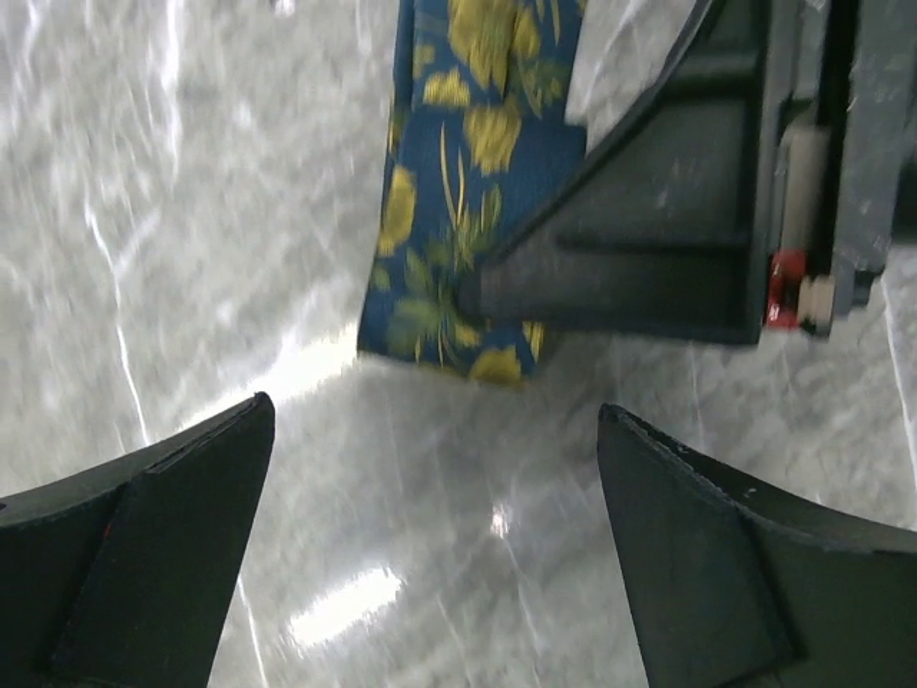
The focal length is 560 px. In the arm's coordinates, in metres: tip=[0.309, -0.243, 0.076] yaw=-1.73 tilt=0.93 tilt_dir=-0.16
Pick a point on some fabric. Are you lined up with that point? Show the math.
Fabric: pixel (482, 146)
Where the gripper would land, going straight down: (441, 403)
Offset right in the image ≈ 0.013 m
Offset up in the image ≈ 0.076 m
Image right, in the arm's axes = (cos(yaw), sin(yaw)) = (cos(-1.73), sin(-1.73)) = (-0.159, -0.987)
Image up, in the arm's axes = (-sin(yaw), cos(yaw)) = (0.987, -0.159)
Move = offset right · image right + offset up · image up = 0.013 · (-0.159, -0.987) + 0.076 · (0.987, -0.159) = (0.073, -0.025) m
Goal = tip + move = (0.309, -0.243) + (0.073, -0.025) = (0.382, -0.268) m
Length of the move = √(0.073² + (-0.025)²) = 0.077 m
Lined up (within 0.02 m)? 0.077 ≥ 0.02, so no
